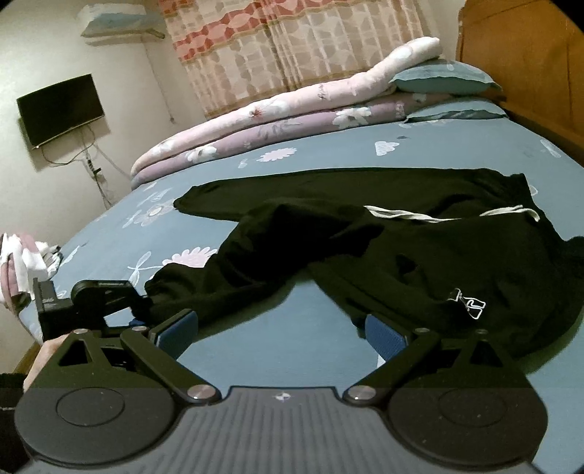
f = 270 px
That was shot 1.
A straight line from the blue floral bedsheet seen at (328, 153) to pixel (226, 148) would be 64.1 cm long.
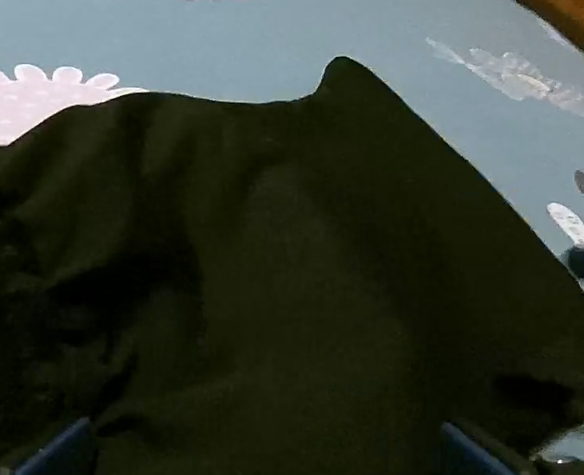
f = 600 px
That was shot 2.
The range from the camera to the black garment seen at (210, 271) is 22.2 cm.
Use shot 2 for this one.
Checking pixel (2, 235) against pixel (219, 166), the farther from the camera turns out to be pixel (219, 166).
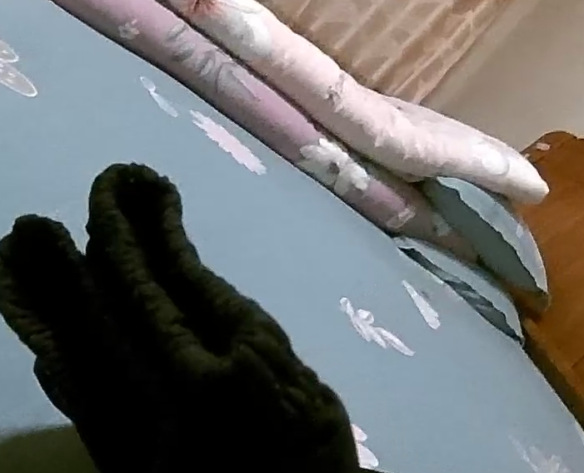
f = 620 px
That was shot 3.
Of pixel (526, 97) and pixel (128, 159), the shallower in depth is pixel (128, 159).
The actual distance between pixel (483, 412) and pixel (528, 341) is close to 74.6 cm.
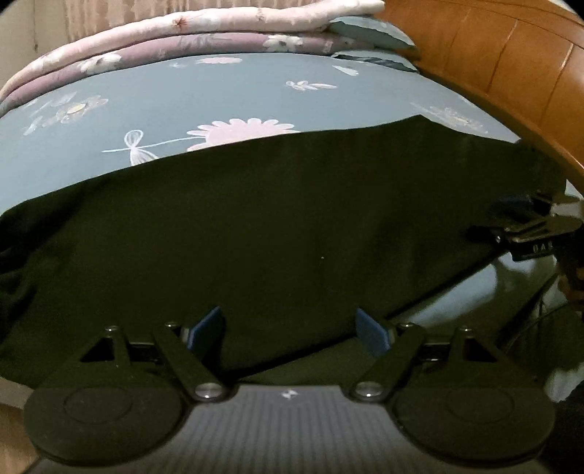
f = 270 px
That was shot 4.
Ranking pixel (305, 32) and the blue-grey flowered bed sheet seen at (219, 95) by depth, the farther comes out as pixel (305, 32).
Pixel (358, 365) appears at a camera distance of 14.8 cm.
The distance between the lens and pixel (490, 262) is 21.3 cm.
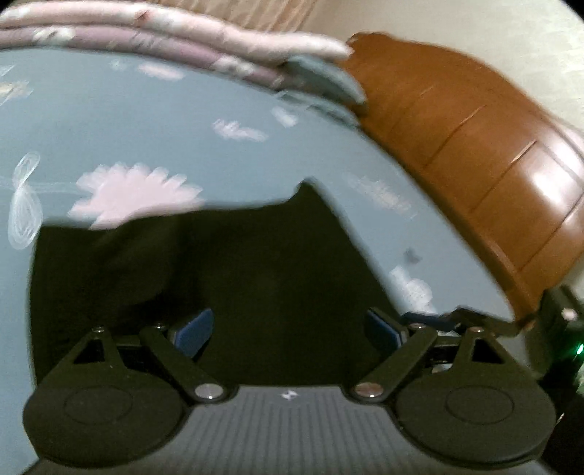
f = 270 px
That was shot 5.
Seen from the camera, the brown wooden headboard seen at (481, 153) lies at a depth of 71.7 cm.
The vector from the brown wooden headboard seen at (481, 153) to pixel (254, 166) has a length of 80.3 cm.
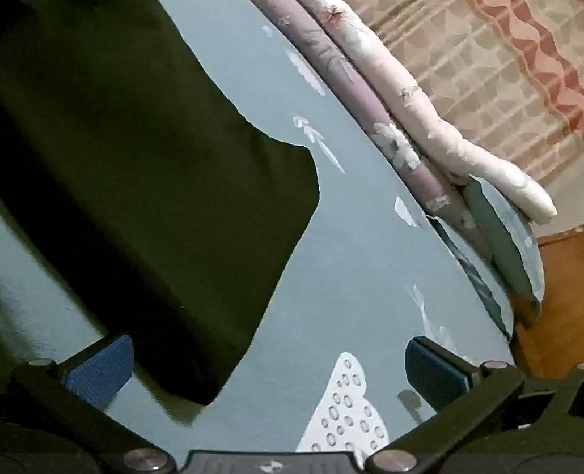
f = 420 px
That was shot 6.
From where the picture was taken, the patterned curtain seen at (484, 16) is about 217.5 cm away.
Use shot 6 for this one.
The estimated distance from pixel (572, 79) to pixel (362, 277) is 261.5 cm.
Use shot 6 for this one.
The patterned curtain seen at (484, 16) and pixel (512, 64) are 34.8 cm apart.
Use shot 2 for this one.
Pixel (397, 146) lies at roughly 35.4 cm from the camera.
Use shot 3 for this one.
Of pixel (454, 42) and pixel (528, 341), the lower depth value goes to pixel (528, 341).
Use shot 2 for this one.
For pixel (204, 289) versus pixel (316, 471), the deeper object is pixel (204, 289).
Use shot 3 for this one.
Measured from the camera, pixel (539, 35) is 255.2 cm away.
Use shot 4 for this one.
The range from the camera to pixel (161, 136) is 31.1 cm.
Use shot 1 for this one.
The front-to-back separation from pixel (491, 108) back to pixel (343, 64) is 123.5 cm.
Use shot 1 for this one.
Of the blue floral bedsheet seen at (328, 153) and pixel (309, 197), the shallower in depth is pixel (309, 197).
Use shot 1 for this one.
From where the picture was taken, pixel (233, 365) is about 26.5 cm away.
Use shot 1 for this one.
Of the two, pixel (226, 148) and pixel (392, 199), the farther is pixel (226, 148).
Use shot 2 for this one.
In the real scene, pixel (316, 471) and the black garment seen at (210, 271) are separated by 8.4 cm, point to point.
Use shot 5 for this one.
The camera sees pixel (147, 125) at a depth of 35.5 cm.
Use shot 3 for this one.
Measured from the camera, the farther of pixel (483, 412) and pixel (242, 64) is pixel (242, 64).
